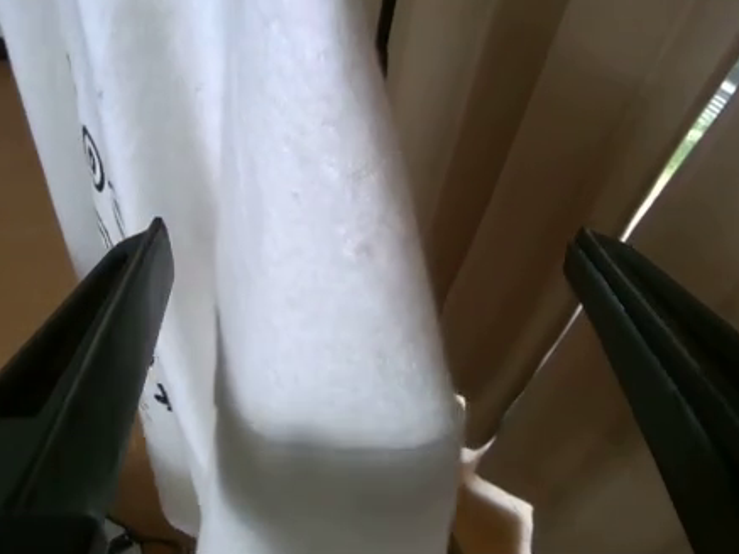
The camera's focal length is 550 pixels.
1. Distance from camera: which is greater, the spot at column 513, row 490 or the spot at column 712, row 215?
spot at column 513, row 490
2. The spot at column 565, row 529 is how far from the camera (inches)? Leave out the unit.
42.5
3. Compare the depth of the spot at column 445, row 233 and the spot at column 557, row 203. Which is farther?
spot at column 445, row 233
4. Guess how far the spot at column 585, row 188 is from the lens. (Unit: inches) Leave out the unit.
34.0
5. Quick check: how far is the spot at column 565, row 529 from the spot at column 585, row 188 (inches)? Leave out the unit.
26.1
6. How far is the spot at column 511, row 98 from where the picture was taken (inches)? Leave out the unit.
37.6
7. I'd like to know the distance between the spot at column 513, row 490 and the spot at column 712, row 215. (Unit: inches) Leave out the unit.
31.4
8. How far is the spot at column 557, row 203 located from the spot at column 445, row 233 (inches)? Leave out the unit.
14.6
